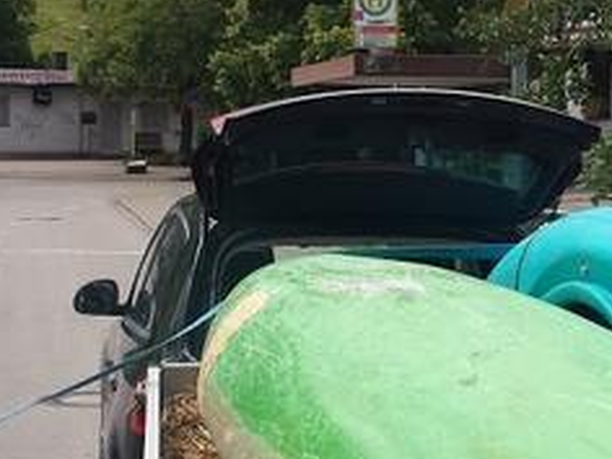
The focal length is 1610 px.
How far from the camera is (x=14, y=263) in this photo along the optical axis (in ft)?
67.3

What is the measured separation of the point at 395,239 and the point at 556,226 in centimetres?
191

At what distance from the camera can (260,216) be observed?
18.5ft

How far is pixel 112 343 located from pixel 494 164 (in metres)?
1.81

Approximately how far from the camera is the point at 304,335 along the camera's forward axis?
3.17m

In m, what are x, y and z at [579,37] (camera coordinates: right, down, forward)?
(2.40, -1.70, 14.08)

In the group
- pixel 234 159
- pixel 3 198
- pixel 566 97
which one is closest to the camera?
pixel 234 159

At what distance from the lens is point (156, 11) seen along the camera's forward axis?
149 feet

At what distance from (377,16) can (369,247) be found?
17.9 metres

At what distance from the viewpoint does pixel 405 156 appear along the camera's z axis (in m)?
5.46

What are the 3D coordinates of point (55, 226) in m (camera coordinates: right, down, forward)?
(-4.01, -0.06, 27.16)

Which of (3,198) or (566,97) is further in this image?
(3,198)

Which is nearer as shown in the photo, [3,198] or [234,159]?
[234,159]

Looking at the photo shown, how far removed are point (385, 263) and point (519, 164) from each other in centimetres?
203

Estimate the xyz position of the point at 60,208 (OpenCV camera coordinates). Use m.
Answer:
(-4.66, -0.42, 32.23)

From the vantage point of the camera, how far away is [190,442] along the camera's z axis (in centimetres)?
405

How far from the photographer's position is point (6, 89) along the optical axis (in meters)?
68.0

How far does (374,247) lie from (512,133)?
25.3 inches

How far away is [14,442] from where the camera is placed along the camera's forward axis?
937 cm

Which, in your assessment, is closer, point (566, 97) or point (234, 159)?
point (234, 159)

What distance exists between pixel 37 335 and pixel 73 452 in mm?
4811

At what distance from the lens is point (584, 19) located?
13.8 metres

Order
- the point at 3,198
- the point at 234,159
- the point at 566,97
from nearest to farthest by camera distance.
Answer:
the point at 234,159 < the point at 566,97 < the point at 3,198
